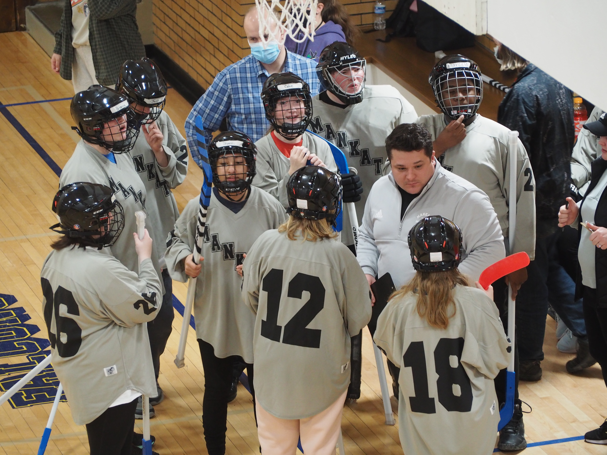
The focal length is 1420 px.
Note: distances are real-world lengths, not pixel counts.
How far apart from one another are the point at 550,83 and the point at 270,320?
105 inches

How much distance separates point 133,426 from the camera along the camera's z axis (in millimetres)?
7066

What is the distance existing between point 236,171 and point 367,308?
3.19 ft

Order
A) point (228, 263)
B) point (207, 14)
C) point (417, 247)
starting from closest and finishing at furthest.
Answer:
1. point (417, 247)
2. point (228, 263)
3. point (207, 14)

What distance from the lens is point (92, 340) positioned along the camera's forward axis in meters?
6.19

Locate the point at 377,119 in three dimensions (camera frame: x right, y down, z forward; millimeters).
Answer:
(422, -617, 8086)

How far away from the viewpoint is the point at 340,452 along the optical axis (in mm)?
7316

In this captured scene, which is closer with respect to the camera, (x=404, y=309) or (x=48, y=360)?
(x=404, y=309)

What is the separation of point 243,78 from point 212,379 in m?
2.91

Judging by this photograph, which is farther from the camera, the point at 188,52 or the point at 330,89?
the point at 188,52

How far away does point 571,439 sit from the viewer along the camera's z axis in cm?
795

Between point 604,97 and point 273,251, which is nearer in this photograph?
point 604,97

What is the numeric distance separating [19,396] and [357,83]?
2.94 m

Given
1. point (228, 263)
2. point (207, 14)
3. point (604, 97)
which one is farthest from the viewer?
point (207, 14)

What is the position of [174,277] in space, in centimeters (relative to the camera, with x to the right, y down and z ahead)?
(-65, 25, 714)

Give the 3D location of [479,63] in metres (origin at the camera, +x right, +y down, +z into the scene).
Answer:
(1.96, -1.83, 15.73)

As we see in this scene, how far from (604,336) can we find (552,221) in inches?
38.9

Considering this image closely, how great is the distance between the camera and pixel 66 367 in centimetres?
626

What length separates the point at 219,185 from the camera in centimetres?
664

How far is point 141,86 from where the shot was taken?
7.71 meters

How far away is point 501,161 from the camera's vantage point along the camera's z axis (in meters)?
7.27

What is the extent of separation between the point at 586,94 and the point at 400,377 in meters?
2.26

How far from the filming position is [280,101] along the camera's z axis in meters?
7.24
